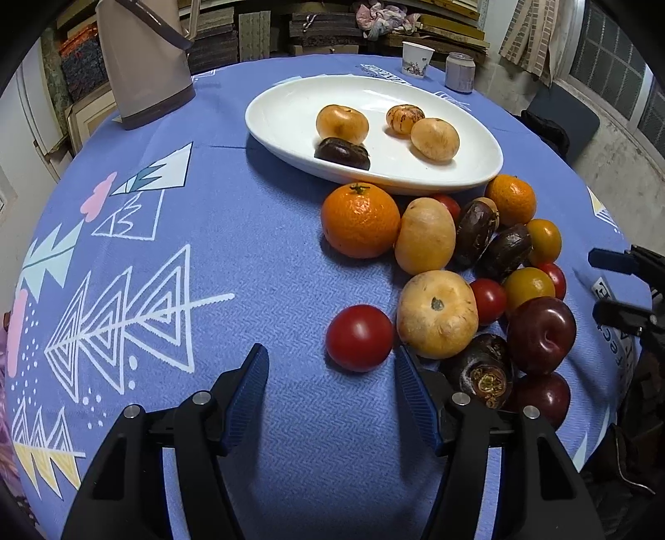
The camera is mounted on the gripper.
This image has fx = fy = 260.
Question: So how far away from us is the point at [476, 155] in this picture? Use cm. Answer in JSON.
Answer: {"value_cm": 21.1}

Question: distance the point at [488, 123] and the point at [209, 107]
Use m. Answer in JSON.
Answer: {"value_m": 0.443}

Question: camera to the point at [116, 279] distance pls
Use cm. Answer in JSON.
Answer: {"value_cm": 13.9}

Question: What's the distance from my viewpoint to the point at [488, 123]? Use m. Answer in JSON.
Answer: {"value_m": 0.305}

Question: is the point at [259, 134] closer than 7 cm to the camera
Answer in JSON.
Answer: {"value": false}

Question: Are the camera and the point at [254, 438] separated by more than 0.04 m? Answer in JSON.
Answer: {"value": true}

